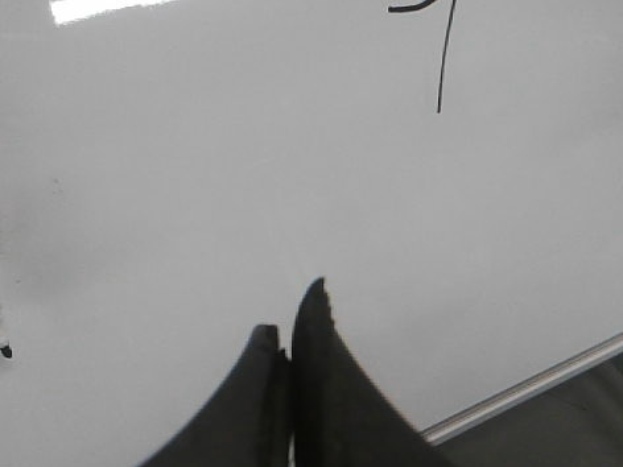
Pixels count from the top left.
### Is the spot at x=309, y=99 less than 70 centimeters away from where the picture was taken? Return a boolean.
True

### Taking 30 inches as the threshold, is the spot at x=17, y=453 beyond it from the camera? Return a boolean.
False

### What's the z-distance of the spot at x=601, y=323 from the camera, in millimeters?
Approximately 534 millimeters.

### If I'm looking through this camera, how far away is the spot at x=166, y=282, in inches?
Approximately 15.2 inches.

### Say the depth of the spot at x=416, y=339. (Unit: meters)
Approximately 0.468 meters.

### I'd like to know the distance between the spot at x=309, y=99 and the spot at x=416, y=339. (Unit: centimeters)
Approximately 19.2 centimeters.

